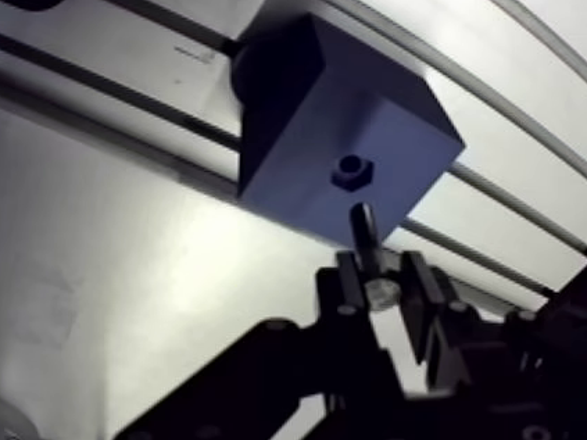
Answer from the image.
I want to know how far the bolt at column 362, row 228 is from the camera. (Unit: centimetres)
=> 19 centimetres.
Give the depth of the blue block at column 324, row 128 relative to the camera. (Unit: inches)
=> 8 inches.
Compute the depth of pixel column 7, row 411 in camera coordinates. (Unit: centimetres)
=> 44 centimetres.
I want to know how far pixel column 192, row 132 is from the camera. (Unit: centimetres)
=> 29 centimetres.
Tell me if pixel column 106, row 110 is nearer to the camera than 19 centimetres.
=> No.
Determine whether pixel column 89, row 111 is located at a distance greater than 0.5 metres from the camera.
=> No.
